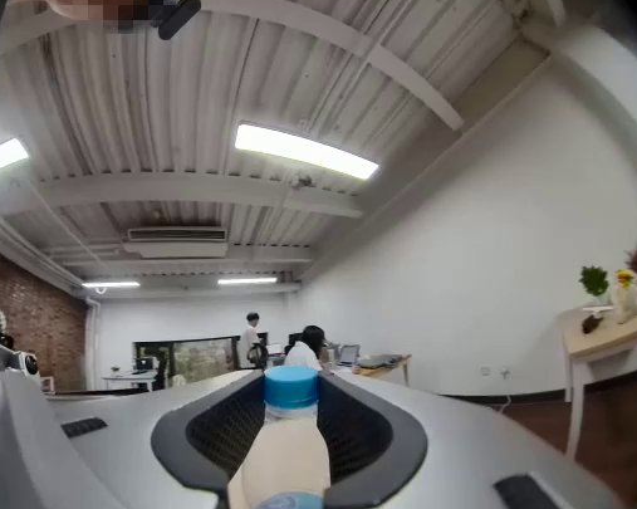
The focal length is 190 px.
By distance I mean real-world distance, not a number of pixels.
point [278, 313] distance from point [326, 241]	286 centimetres.
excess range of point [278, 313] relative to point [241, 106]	402 centimetres.
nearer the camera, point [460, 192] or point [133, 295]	Point [460, 192].
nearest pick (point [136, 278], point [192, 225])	Point [192, 225].
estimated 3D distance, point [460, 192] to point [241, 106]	234 centimetres.
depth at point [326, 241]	394 centimetres.
